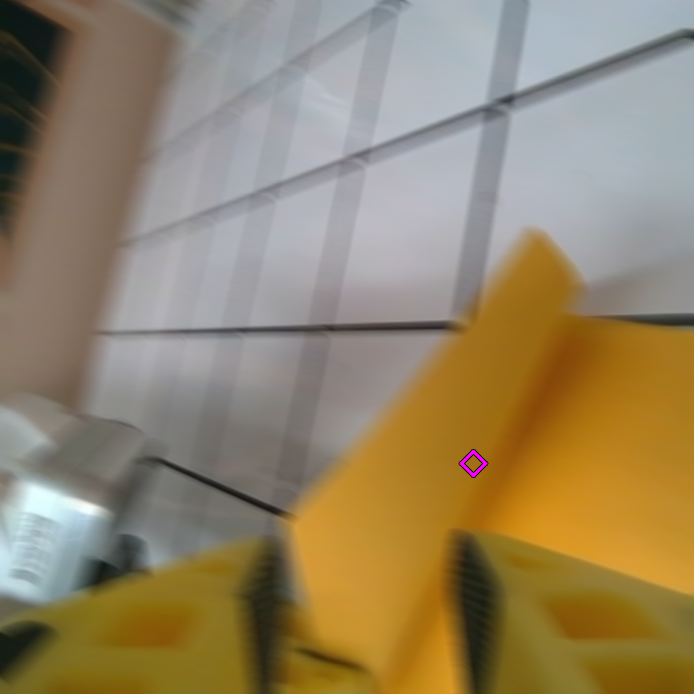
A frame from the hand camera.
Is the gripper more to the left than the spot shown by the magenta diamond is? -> Yes
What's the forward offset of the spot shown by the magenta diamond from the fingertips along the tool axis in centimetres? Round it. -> 7 cm
